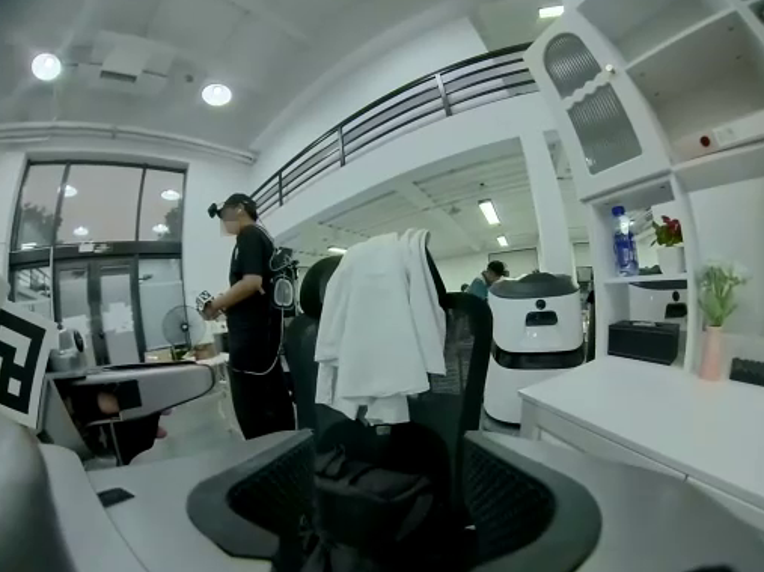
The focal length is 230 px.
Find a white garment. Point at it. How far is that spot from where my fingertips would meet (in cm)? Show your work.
Where the fingertips would meet: at (373, 426), depth ~ 10.7 cm
White garment: at (380, 345), depth ~ 41.6 cm
Forward = object depth - fingertip depth = 41.6 - 10.7 = 30.9 cm
Right of the fingertips ~ -0.6 cm
Down from the fingertips ~ -0.6 cm
Total distance = sqrt(forward**2 + right**2 + down**2) = sqrt(30.9**2 + (-0.6)**2 + (-0.6)**2) = 30.9 cm
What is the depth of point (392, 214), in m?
3.759
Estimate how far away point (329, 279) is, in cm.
56.2
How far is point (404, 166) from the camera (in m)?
2.210
